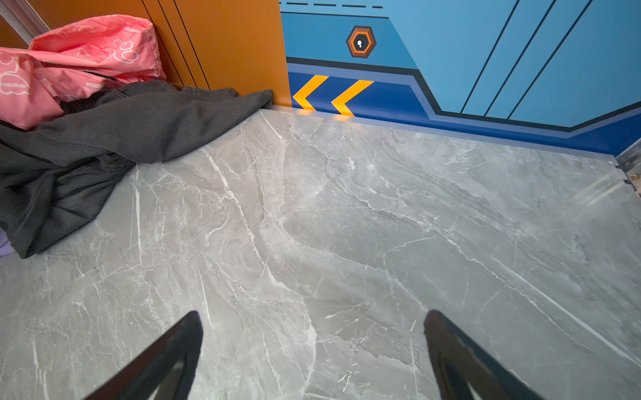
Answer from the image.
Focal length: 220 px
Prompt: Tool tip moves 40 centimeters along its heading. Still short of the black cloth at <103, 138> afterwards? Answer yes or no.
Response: no

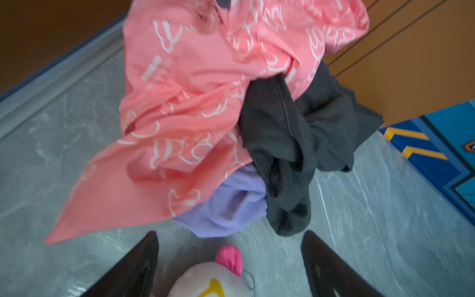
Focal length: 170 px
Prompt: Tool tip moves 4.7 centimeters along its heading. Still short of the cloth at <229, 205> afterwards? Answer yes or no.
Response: yes

